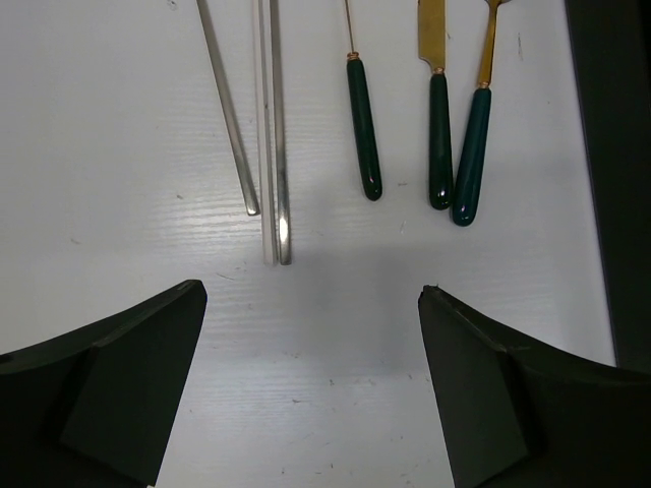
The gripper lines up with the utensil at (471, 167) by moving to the right.
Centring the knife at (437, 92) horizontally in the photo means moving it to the left.
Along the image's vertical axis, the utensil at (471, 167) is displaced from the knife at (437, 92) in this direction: down.
